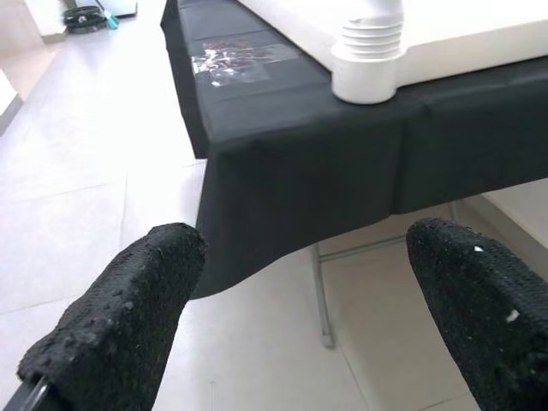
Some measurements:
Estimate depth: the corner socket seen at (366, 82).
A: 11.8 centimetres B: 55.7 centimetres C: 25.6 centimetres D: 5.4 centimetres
C
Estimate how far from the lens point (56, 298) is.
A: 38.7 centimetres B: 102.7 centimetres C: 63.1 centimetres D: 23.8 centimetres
B
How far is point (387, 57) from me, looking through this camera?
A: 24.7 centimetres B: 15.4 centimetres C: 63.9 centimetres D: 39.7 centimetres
A
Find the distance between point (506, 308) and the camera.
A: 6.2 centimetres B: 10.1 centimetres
A
